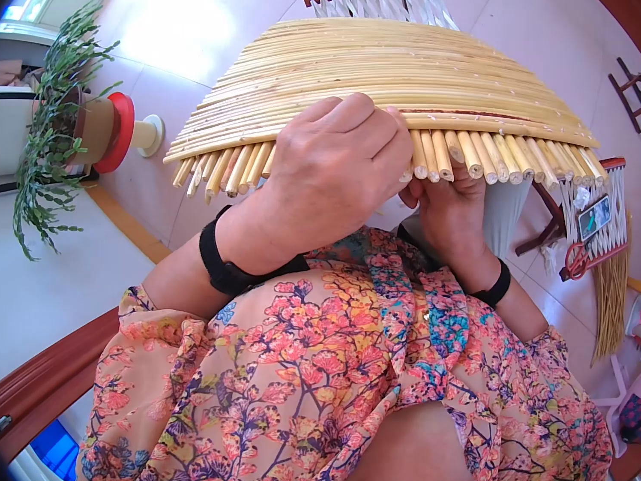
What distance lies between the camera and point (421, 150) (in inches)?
6.36

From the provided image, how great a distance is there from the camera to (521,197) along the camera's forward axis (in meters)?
0.271

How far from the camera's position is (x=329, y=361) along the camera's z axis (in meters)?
0.147

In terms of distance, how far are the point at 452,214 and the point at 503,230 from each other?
0.550 feet

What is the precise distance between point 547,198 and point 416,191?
0.649 meters

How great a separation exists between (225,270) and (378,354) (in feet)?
0.425

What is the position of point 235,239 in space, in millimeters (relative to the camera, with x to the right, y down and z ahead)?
(-62, 0, 187)

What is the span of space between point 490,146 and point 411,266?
0.613ft

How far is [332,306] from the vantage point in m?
0.178

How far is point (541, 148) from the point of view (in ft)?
0.441

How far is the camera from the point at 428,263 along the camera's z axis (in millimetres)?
322

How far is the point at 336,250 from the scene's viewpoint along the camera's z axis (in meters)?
0.312

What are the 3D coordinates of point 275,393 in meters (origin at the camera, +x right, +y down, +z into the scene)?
(-0.027, 0.087, 0.130)

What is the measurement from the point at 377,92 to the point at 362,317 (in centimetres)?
18.1

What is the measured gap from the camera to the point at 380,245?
30.9 centimetres

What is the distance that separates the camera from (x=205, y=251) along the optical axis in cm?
20.5

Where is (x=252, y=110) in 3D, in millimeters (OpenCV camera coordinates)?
(-71, -129, 236)
